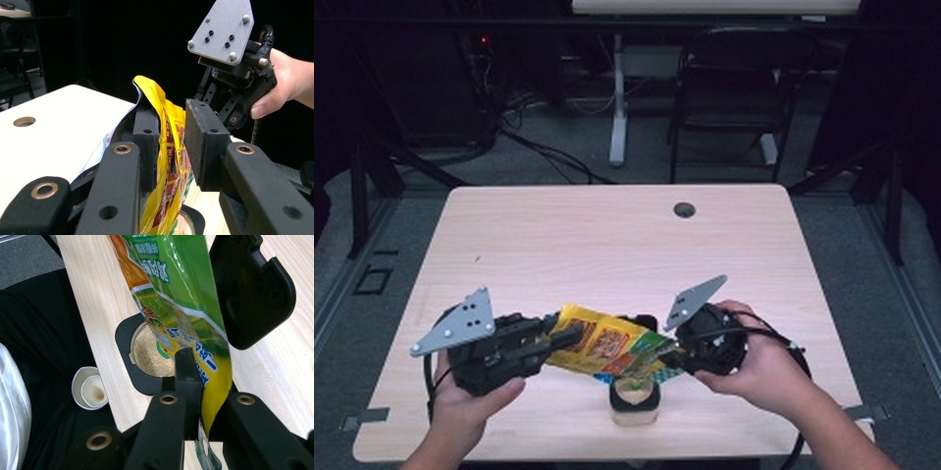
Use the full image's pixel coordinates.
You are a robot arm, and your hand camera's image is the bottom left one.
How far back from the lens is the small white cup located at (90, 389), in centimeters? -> 42.0 centimeters
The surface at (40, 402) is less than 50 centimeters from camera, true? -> yep
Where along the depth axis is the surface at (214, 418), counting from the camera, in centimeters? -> 7.6 centimeters
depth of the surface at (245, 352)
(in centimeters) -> 25.6 centimeters
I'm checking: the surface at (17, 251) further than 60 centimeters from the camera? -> yep
